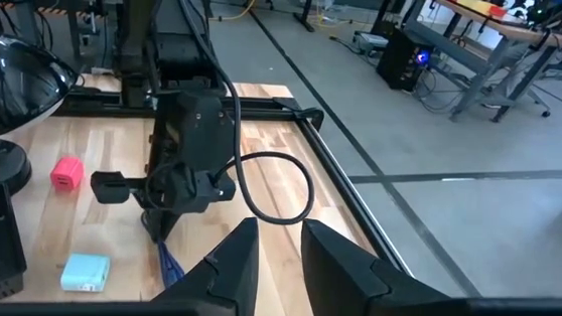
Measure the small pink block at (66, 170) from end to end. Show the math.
Actual size ≈ 5.2 cm
Edge pixels: (66, 156), (66, 190)
Size in pixels = 190 - 156 = 34 px
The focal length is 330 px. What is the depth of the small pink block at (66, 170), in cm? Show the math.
Distance = focal length × actual size / size in pixels = 330 × 5.2 / 34 = 50.5 cm
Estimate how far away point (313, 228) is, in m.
0.094
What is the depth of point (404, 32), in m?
3.147
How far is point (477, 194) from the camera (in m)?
2.197
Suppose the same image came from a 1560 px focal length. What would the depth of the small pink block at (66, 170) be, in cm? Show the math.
Distance = focal length × actual size / size in pixels = 1560 × 5.2 / 34 = 238.6 cm
